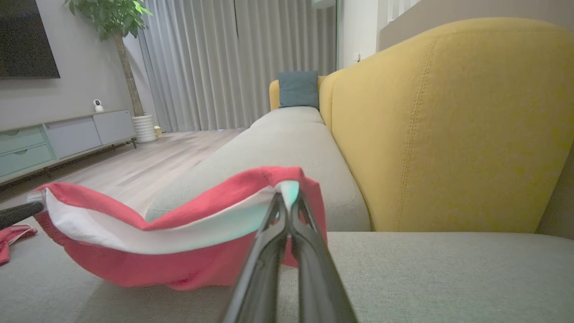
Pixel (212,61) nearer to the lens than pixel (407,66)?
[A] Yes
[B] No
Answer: B
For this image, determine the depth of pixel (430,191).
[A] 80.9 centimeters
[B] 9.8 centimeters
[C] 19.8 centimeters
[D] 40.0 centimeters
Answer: D
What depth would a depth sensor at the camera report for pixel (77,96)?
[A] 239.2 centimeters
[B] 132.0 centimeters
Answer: A
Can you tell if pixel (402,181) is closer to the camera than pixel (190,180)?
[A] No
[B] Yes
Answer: B
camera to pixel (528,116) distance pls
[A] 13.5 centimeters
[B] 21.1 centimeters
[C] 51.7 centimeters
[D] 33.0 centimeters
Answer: D
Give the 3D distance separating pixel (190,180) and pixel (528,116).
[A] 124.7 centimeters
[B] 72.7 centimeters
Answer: B
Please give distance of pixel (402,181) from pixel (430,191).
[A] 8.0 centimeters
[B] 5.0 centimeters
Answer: B
